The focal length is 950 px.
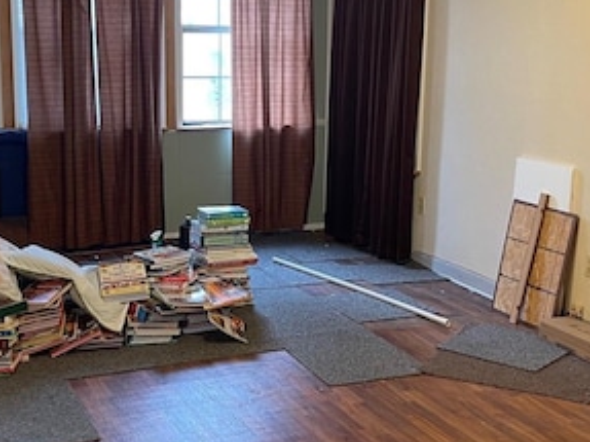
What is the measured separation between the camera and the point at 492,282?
213 inches

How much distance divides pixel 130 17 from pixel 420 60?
187 centimetres

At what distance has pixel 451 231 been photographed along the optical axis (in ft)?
18.9

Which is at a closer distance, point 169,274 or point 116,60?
point 169,274

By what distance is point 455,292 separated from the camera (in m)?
5.51

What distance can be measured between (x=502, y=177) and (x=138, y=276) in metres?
2.08

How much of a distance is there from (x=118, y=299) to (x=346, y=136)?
251 cm

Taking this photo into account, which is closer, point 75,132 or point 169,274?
point 169,274

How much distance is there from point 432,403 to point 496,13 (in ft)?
7.76

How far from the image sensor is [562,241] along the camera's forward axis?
474 cm

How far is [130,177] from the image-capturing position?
633 cm

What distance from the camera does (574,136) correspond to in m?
4.71

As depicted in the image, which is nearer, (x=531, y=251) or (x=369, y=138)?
(x=531, y=251)

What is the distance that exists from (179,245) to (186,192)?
1419 millimetres

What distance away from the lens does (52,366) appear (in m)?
4.20

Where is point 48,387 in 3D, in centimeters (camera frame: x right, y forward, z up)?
(-103, 397, -69)

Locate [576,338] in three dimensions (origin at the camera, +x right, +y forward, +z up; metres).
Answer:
(1.32, 4.45, -0.55)

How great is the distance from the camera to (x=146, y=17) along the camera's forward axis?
6182 millimetres

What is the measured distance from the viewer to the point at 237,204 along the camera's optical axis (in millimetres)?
6727

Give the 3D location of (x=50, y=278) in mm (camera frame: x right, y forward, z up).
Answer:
(-1140, 4449, -269)

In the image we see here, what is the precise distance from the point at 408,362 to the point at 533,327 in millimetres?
867
